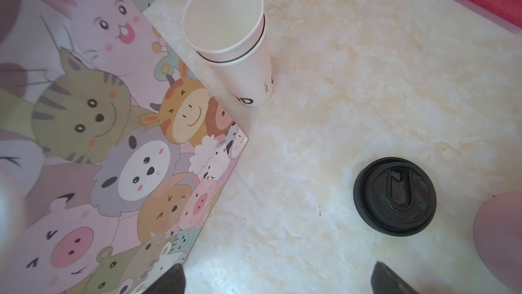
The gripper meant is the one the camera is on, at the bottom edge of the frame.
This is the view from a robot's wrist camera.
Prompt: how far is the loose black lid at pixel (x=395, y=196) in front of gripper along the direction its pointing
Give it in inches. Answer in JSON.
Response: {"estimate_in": 5.0}

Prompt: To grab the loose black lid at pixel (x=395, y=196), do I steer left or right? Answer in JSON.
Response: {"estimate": "right"}

